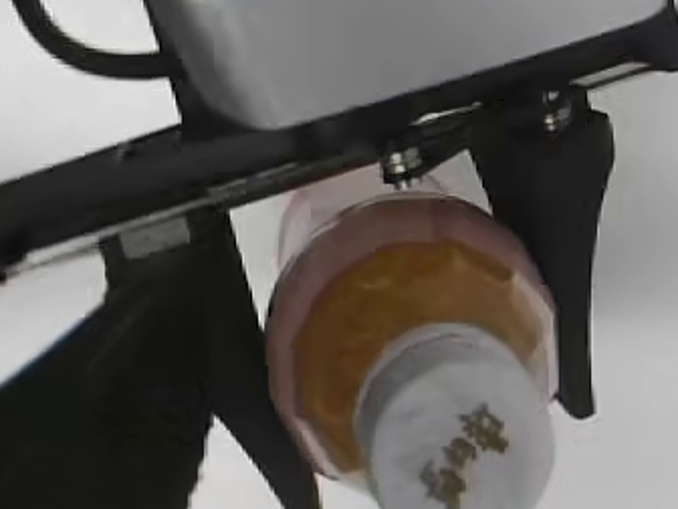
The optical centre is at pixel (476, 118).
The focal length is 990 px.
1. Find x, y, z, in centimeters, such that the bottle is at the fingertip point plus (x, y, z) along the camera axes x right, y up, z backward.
(-0.9, -1.2, -4.3)
